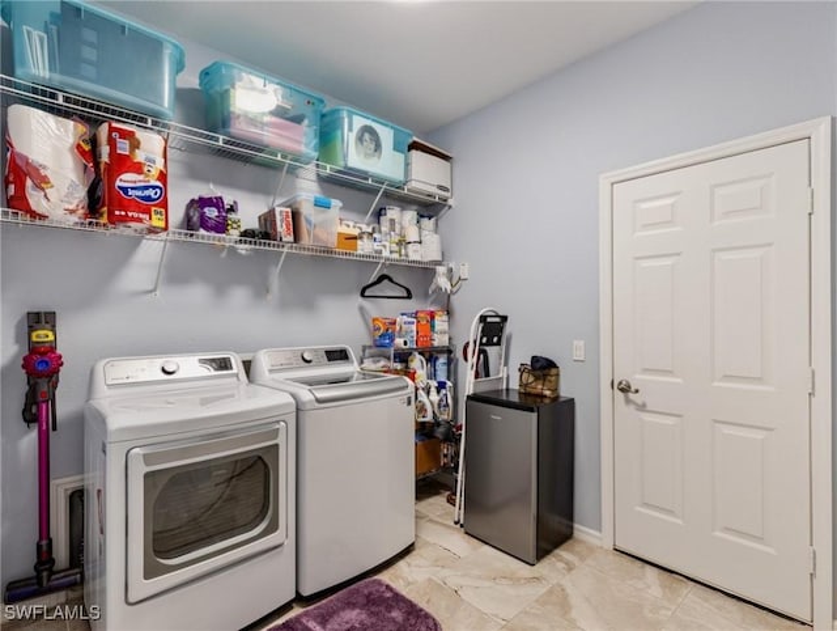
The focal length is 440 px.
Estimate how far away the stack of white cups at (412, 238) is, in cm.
310.5
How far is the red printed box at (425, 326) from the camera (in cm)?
310.5
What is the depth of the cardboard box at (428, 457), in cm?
299.7
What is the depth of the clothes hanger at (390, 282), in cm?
310.0
